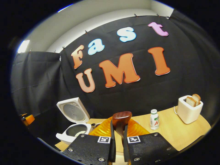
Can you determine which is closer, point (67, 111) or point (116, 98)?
point (67, 111)

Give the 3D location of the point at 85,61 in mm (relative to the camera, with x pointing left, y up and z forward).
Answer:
(306, 295, 835)

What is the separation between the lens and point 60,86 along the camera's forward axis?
0.941 meters

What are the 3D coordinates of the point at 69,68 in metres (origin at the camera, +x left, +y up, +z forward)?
(0.619, 0.242, 0.977)

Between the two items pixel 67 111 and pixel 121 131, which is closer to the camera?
pixel 121 131

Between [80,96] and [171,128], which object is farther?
[80,96]

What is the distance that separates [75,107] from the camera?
0.439 metres

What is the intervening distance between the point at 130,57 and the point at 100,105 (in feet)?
2.262

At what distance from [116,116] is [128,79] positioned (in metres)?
0.592

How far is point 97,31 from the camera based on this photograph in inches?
28.25

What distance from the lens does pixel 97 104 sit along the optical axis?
2.822ft

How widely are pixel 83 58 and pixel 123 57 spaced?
50.9cm

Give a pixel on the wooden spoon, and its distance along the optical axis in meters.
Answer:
(121, 119), 0.095 meters

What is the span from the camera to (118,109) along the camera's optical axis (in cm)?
75.4

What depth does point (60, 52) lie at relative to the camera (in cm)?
107.2

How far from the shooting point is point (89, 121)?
804 mm

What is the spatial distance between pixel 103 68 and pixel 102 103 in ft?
1.471

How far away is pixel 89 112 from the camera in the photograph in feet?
3.100
